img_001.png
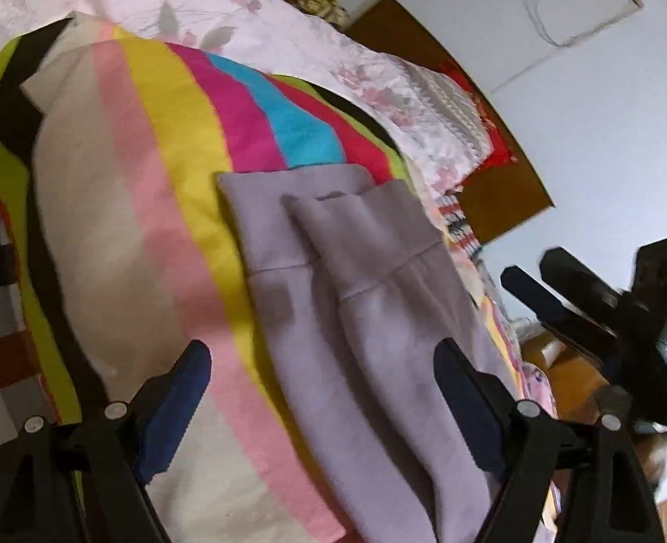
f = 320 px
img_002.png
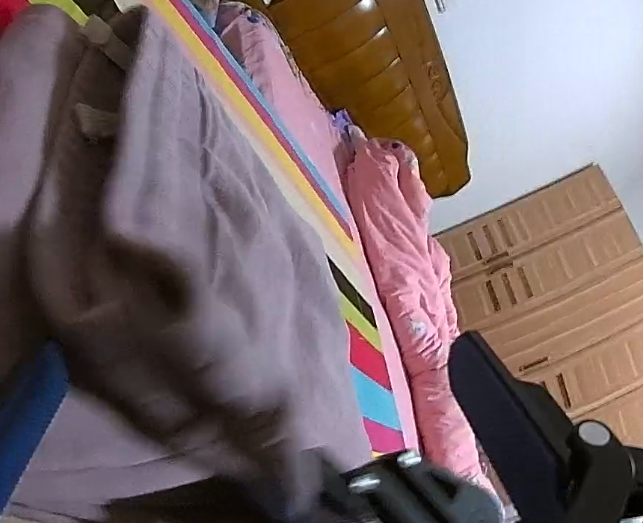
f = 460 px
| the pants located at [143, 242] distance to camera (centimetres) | 12.9 |
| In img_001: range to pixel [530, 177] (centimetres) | 133.4 |
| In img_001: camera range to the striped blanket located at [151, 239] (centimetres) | 12.8 |
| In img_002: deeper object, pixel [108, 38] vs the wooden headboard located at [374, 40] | wooden headboard located at [374, 40] |
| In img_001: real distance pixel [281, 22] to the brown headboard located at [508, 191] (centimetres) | 127.2 |
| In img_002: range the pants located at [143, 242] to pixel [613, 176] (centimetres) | 423.0 |
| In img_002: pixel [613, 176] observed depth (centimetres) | 339.4 |
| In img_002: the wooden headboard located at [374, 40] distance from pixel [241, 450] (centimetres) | 184.1 |
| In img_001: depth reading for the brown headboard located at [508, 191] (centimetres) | 141.0 |
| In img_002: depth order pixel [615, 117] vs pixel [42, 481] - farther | pixel [615, 117] |
